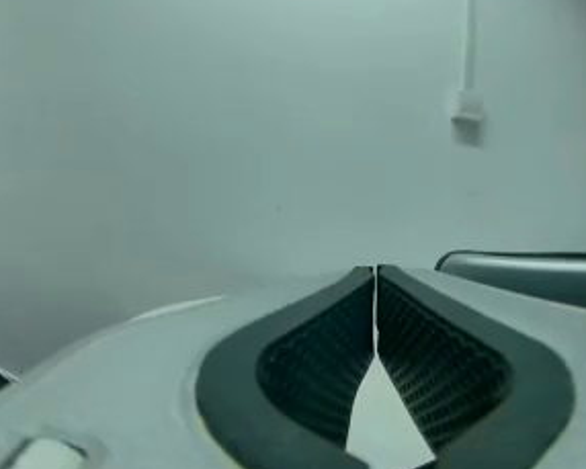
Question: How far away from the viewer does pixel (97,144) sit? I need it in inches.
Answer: 34.6 in

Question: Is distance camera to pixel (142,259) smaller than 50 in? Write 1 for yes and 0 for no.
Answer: 1

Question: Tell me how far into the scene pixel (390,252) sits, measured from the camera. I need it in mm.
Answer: 902 mm

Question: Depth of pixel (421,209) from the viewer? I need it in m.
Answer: 0.867 m

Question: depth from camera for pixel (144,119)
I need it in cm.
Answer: 85.4 cm

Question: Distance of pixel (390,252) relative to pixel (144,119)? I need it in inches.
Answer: 31.6 in

